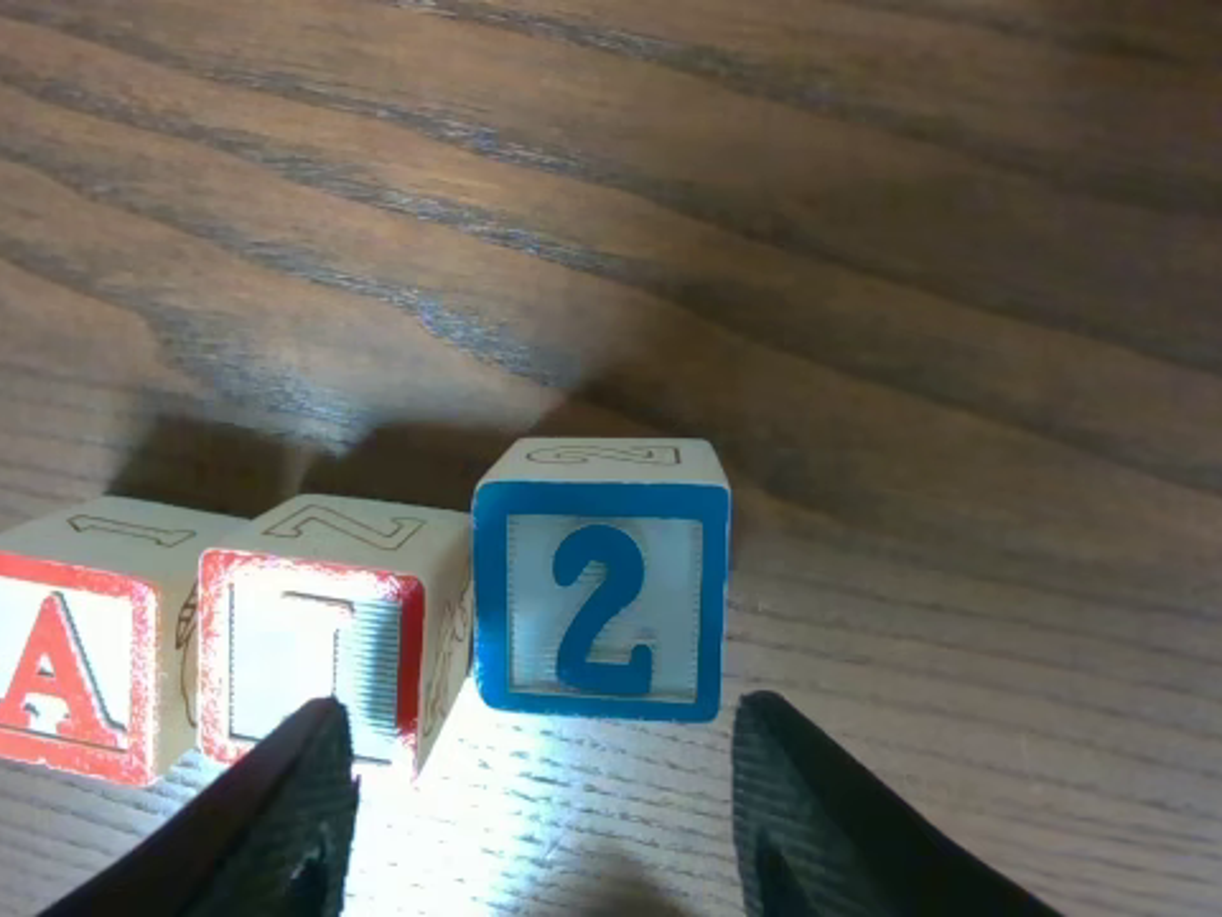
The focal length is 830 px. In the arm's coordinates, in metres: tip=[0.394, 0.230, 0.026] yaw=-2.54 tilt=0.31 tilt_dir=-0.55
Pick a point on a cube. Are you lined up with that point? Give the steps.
Cube: at (332, 584)
Where the gripper would land: (537, 733)
Offset right in the image ≈ -0.025 m
Offset up in the image ≈ 0.018 m
Image right, in the arm's axes = (cos(yaw), sin(yaw)) = (cos(-2.54), sin(-2.54)) = (-0.824, -0.566)
Image up, in the arm's axes = (-sin(yaw), cos(yaw)) = (0.566, -0.824)
Move = offset right × image right + offset up × image up = -0.025 × (-0.824, -0.566) + 0.018 × (0.566, -0.824) = (0.031, -0.001) m
New position = tip + move = (0.394, 0.230) + (0.031, -0.001) = (0.425, 0.229) m
Distance to move = √(0.031² + (-0.001)²) = 0.031 m
Lined up (within 0.02 m)? 0.031 ≥ 0.02, so no
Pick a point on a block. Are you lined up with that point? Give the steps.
Block: at (72, 587)
Where the gripper would land: (537, 733)
Offset right in the image ≈ -0.061 m
Offset up in the image ≈ 0.016 m
Image right, in the arm's axes = (cos(yaw), sin(yaw)) = (cos(-2.54), sin(-2.54)) = (-0.824, -0.566)
Image up, in the arm's axes = (-sin(yaw), cos(yaw)) = (0.566, -0.824)
Move = offset right × image right + offset up × image up = -0.061 × (-0.824, -0.566) + 0.016 × (0.566, -0.824) = (0.059, 0.021) m
New position = tip + move = (0.394, 0.230) + (0.059, 0.021) = (0.453, 0.251) m
Distance to move = √(0.059² + 0.021²) = 0.063 m
Lined up (within 0.02 m)? 0.063 ≥ 0.02, so no
